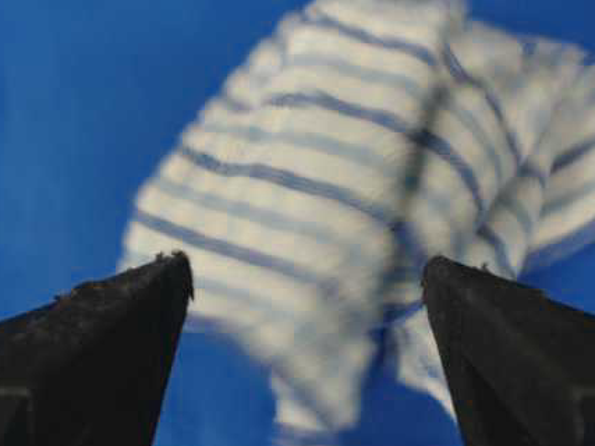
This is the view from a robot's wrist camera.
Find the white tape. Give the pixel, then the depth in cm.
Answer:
I can't tell, because I don't see any white tape.
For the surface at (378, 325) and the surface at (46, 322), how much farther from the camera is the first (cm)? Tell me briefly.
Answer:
by 17.6 centimetres
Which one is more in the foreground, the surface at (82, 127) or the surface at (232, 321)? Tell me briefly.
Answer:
Pretty sure it's the surface at (232, 321).
